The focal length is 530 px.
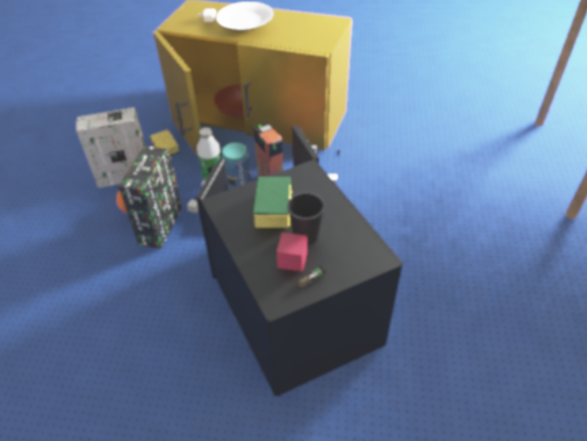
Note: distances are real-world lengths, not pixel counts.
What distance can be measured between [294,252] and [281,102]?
2.334 feet

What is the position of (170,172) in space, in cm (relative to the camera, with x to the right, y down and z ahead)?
(-30.9, -12.1, 131.0)

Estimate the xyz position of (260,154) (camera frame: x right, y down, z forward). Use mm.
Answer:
(-91, -177, 1420)

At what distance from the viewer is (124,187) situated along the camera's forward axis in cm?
118.4

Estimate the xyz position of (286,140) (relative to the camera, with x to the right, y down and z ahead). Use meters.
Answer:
(-0.024, -0.239, 1.595)

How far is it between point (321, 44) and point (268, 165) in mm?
346

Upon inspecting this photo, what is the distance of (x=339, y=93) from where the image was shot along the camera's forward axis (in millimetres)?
1551

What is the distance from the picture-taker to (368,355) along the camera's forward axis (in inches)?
44.09

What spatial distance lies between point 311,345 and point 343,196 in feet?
0.958

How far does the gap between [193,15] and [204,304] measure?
86.1cm

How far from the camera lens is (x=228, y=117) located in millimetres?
1689

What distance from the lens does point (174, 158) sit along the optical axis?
1570 millimetres

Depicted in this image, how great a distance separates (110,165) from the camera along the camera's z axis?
4.738 feet

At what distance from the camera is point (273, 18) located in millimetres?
1504

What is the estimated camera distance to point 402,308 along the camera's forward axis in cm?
119.9

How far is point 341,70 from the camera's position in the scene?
1.515 m
